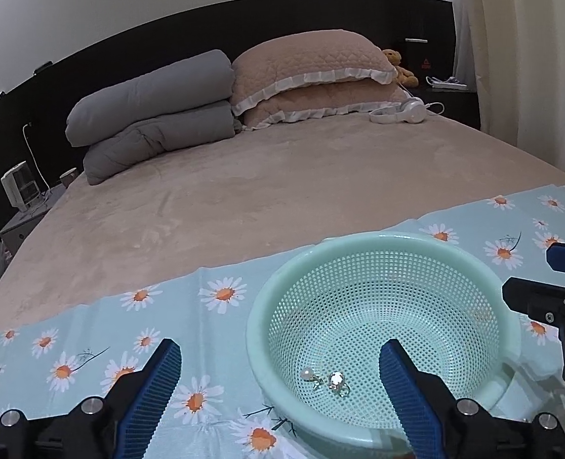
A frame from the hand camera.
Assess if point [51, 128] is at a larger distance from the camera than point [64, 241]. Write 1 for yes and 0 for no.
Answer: 1
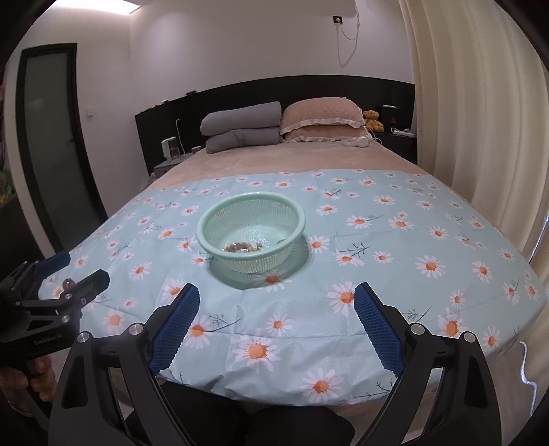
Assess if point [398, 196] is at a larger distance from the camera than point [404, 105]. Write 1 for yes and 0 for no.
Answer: 0
